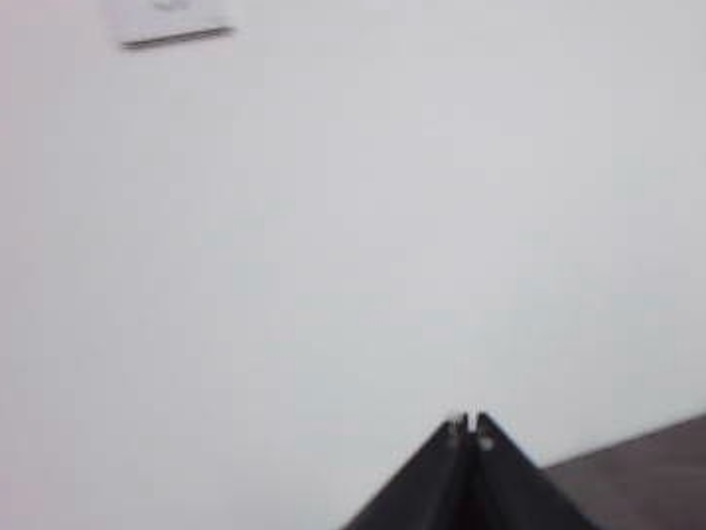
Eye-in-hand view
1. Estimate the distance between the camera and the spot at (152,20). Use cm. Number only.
72.5
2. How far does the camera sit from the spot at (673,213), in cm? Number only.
86.3
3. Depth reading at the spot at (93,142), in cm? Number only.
73.7
